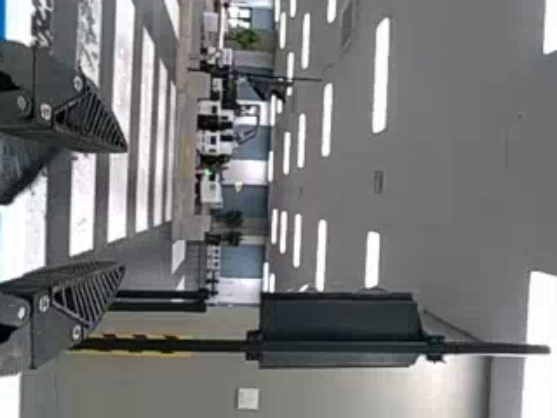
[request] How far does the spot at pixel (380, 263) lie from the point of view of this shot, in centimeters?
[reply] 414.8 centimeters
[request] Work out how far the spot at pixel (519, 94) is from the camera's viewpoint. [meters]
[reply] 2.292 meters
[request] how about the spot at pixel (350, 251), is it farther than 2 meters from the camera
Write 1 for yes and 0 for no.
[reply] 1
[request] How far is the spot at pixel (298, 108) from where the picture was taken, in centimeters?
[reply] 893.5 centimeters
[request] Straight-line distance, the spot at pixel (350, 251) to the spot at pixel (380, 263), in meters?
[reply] 0.926 meters
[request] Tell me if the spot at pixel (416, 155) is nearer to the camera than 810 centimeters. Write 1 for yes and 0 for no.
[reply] 1
